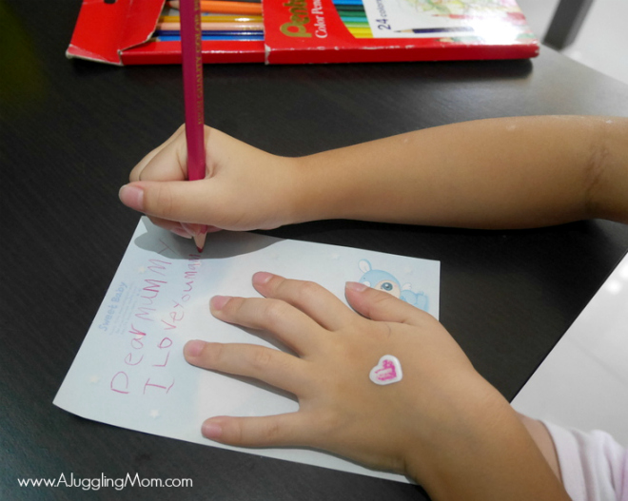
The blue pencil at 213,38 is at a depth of 347 millimeters.
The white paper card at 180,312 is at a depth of 267 millimeters.
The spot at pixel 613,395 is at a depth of 266 millimeters.
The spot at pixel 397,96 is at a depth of 342 millimeters.
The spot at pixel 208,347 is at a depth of 255 millimeters.
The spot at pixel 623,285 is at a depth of 284 millimeters.
